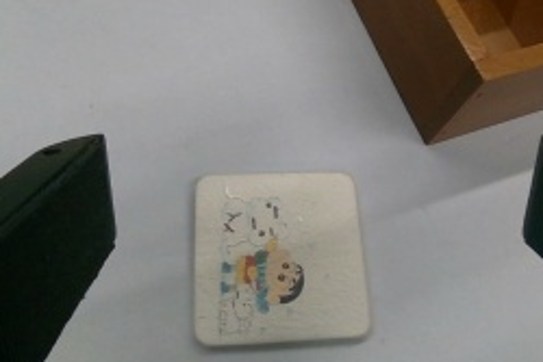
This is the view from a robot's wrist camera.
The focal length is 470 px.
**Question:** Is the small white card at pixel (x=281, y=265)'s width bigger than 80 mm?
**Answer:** nope

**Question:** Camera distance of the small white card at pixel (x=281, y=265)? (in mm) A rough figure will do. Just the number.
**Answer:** 161

